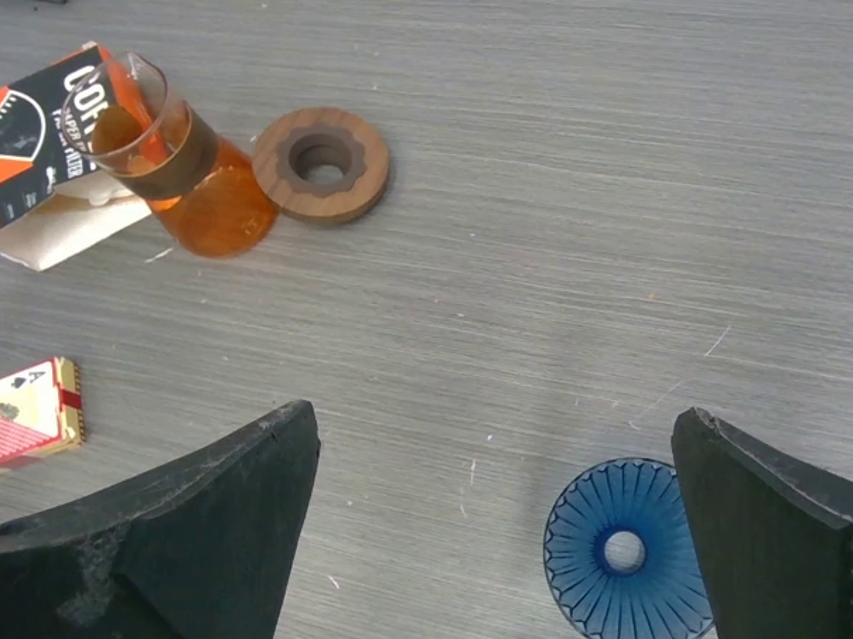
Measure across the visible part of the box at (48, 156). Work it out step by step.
Actual size ≈ 14.4 cm
Edges: (26, 77), (75, 254)
Size in the image = √((75 − 26)² + (254 − 77)²) = 184 px
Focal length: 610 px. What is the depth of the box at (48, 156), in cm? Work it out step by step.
Distance from the camera = focal length × actual size ÷ size in the image = 610 × 14.4 ÷ 184 = 47.7 cm
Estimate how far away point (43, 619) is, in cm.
6.1
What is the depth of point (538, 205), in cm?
46.1
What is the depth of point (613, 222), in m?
0.449
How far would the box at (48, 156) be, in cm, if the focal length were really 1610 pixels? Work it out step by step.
Distance from the camera = focal length × actual size ÷ size in the image = 1610 × 14.4 ÷ 184 = 126.0 cm
